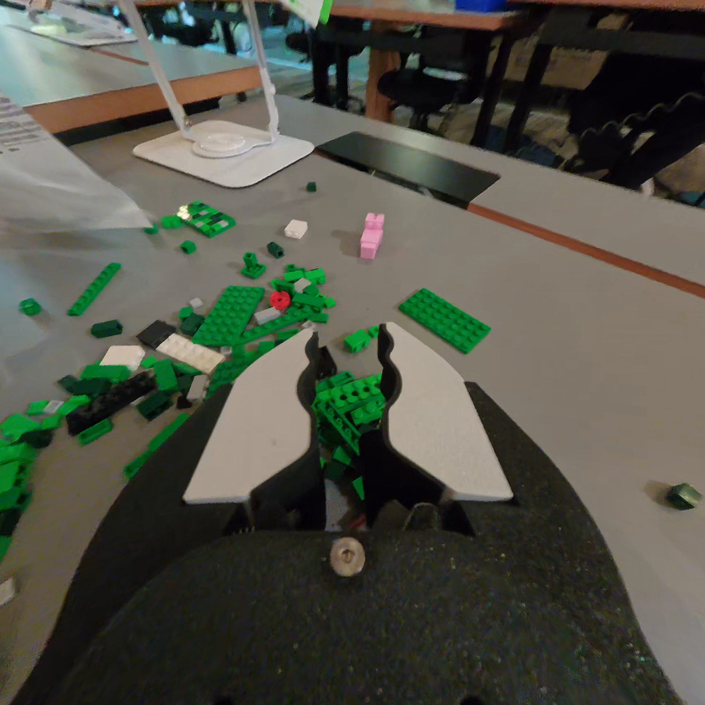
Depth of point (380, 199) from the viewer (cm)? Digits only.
34.9
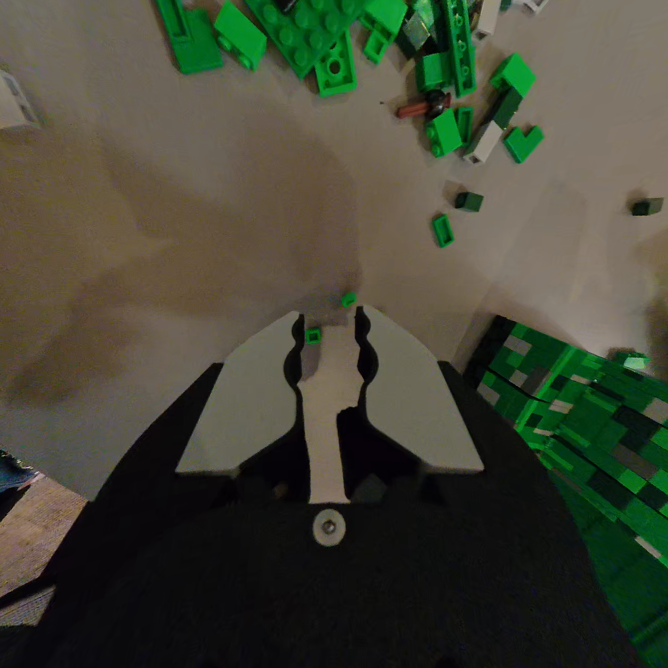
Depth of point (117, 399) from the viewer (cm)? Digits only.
15.1
